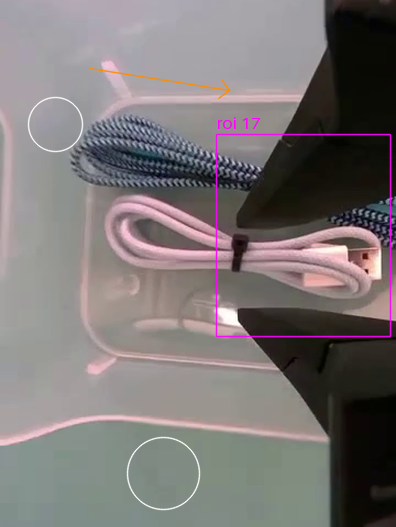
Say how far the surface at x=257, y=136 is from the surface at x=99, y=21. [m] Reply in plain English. The surface at x=257, y=136 and the surface at x=99, y=21 sit about 0.090m from each other.
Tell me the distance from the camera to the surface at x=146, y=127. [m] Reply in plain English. The surface at x=146, y=127 appears at a camera distance of 0.148m.
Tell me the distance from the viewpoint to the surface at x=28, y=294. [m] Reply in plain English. The surface at x=28, y=294 appears at a camera distance of 0.166m.
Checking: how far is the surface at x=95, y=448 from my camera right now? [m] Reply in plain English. The surface at x=95, y=448 is at a depth of 0.158m.
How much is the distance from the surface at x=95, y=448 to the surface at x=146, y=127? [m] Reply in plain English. From the surface at x=95, y=448 to the surface at x=146, y=127 it is 0.144m.
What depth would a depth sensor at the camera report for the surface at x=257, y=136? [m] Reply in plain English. The distance between the camera and the surface at x=257, y=136 comes out to 0.159m.
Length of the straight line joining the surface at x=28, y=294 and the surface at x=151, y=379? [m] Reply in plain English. The surface at x=28, y=294 and the surface at x=151, y=379 are 0.070m apart.
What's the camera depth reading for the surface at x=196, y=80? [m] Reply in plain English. The distance between the lens and the surface at x=196, y=80 is 0.163m.
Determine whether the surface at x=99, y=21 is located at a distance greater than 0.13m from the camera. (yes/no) yes
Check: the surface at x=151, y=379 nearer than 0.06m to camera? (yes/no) no
